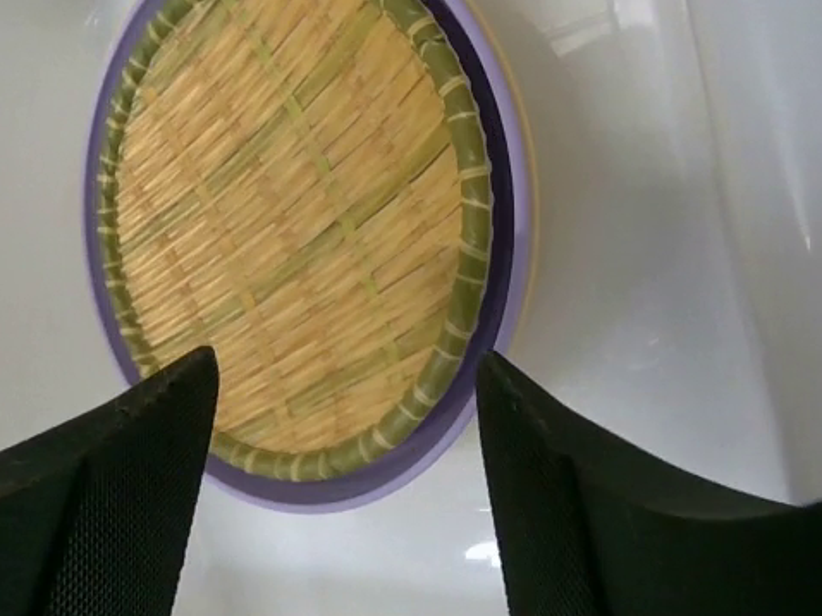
Query: To bring the woven tan plate @ (296, 198) over to the lilac plate @ (324, 486), does the robot need to move it down or up in the image?
Result: Down
Query: Would the fingertips end up short of the woven tan plate @ (296, 198) if the gripper moved forward exactly 100 mm?
Result: Nope
Query: Looking at this photo, which direction (right or left) should the gripper shift to avoid the woven tan plate @ (296, 198)?
Result: Right
Query: Advancing 20 mm: do the gripper fingertips pass the lilac plate @ (324, 486)?
Result: Yep
